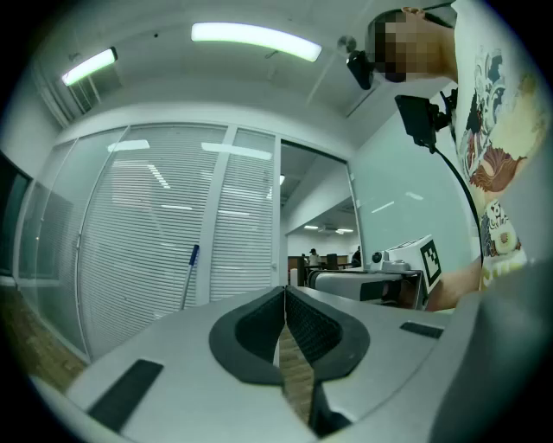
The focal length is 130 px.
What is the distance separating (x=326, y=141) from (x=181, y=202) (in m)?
1.673

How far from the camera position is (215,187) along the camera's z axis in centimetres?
89.5

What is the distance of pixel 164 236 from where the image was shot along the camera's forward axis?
2.298 feet

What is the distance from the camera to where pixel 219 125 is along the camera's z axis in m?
1.051

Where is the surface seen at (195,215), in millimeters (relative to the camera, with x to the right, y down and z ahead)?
(-586, -47, 805)

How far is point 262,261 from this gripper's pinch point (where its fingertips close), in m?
0.800

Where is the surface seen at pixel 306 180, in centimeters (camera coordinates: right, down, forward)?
(73.9, -120.5, 365.6)

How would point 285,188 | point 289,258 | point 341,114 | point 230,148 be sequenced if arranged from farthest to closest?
1. point 289,258
2. point 285,188
3. point 341,114
4. point 230,148

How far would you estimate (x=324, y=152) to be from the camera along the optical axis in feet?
4.569

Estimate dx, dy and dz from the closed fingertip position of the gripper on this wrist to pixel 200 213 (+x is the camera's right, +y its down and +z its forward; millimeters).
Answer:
(-561, -112, 709)

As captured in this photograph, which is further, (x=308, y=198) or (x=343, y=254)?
(x=343, y=254)

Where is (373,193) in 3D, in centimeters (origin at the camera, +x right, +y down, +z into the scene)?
(92.5, -28.4, 112.6)

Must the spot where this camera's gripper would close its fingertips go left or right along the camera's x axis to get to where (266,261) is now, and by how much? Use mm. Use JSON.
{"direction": "left", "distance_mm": 107}

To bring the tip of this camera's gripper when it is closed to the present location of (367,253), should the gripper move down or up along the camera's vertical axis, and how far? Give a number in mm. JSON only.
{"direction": "down", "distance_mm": 264}

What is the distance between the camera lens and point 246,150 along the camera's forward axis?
107.7 cm

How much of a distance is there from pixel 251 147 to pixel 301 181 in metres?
3.071

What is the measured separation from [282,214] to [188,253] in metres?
4.603

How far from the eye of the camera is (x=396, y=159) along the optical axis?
0.850m

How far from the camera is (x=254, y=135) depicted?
1.160 m

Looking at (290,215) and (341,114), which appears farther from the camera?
(290,215)

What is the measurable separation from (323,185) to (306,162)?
91.7 cm

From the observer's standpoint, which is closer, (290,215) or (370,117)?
(370,117)

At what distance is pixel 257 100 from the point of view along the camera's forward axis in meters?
1.320

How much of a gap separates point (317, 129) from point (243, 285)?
1910mm

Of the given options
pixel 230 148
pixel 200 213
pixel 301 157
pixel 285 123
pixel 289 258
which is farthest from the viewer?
pixel 289 258

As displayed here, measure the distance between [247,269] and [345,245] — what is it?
595.1 cm

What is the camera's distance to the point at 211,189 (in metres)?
0.881
